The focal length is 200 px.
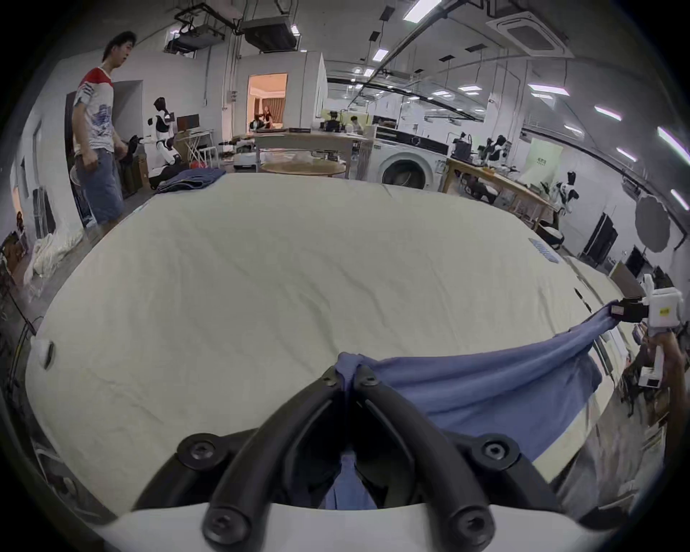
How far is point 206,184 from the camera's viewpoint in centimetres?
62.2

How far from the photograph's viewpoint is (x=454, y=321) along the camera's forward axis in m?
0.327

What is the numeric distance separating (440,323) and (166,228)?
0.675 metres

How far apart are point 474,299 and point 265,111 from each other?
22.347ft

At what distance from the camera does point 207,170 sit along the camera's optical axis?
71.5 centimetres

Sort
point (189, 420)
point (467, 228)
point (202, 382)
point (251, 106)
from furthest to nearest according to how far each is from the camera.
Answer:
point (251, 106), point (467, 228), point (202, 382), point (189, 420)

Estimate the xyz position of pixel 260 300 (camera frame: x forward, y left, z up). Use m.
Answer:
(0.298, 0.131, -0.038)

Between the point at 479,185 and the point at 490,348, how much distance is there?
15.080 ft

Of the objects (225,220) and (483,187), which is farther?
(483,187)

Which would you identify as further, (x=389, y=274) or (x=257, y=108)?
(x=257, y=108)

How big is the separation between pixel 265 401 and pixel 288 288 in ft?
0.594

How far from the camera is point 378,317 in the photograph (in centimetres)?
31.3

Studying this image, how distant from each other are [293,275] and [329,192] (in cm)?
47.1

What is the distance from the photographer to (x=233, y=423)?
0.546ft

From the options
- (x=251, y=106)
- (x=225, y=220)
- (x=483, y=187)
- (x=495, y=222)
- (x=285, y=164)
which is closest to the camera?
(x=225, y=220)

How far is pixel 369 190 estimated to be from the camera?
0.792 m

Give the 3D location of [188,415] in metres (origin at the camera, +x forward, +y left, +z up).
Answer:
(0.154, 0.183, -0.162)

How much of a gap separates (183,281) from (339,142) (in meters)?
1.440

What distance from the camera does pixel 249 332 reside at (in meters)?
0.255

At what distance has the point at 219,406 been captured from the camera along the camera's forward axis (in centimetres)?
17.5

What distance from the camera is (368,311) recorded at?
320 mm

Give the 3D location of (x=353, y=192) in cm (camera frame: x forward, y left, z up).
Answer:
(73.8, -3.3, 31.9)

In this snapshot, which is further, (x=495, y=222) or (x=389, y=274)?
(x=495, y=222)
